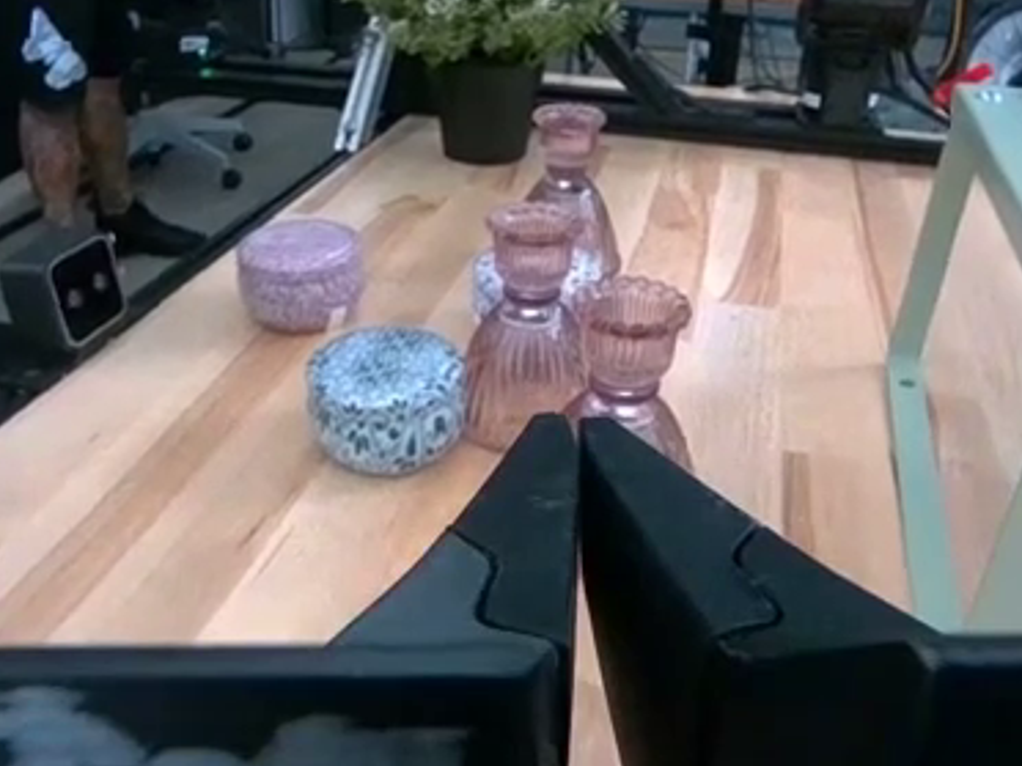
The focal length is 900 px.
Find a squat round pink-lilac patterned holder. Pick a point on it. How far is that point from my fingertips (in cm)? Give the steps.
Where the fingertips would meet: at (595, 471), depth ≈ 10.9 cm
Squat round pink-lilac patterned holder: at (300, 256), depth ≈ 43.6 cm
Ahead = object depth - fingertip depth = 43.6 - 10.9 = 32.7 cm
Right of the fingertips ≈ -11.1 cm
Down from the fingertips ≈ -4.9 cm
Straight-line distance = sqrt(ahead^2 + right^2 + down^2) = sqrt(32.7^2 + (-11.1)^2 + (-4.9)^2) = 34.9 cm
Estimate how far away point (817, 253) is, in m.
0.55
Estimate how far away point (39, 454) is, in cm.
36.2
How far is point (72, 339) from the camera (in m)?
0.41
